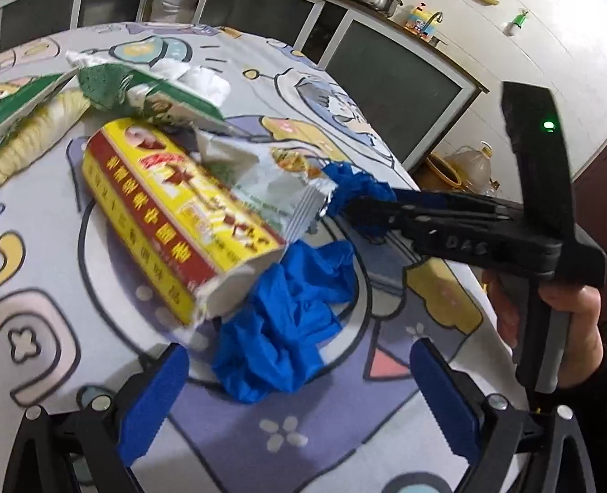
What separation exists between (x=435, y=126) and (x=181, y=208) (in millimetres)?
1247

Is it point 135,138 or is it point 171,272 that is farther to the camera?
point 135,138

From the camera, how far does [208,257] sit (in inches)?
3.69

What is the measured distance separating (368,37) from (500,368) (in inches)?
47.10

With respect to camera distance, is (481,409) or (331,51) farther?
(331,51)

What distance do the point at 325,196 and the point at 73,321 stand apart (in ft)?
0.44

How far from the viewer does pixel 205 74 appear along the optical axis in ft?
0.60

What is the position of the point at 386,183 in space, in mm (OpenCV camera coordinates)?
(63, -49, 204)

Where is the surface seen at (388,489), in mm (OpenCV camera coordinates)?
(42, 116, 92)

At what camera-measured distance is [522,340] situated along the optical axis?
0.14 meters

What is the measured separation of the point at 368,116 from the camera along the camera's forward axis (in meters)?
1.14

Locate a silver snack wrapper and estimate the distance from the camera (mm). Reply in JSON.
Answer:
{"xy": [272, 181], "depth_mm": 139}

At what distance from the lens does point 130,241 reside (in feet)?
0.34

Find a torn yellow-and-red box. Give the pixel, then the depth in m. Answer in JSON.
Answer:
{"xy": [173, 212], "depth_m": 0.100}

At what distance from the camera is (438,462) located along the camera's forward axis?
0.11 metres

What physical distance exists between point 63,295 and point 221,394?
0.09 meters

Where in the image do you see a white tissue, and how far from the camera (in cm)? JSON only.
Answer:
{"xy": [204, 81], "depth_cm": 18.3}

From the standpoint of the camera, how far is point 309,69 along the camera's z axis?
1.409 ft

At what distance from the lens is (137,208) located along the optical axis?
0.10 m

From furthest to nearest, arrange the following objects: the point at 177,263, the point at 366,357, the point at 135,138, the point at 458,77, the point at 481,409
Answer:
the point at 458,77 → the point at 366,357 → the point at 135,138 → the point at 177,263 → the point at 481,409
